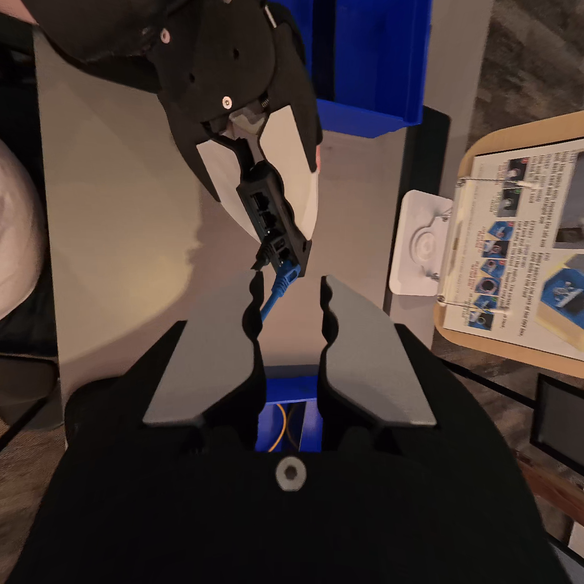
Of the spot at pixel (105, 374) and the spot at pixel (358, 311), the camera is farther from the spot at pixel (105, 374).
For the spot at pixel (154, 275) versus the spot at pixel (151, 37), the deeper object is the spot at pixel (154, 275).
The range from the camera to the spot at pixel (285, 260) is 207 mm.
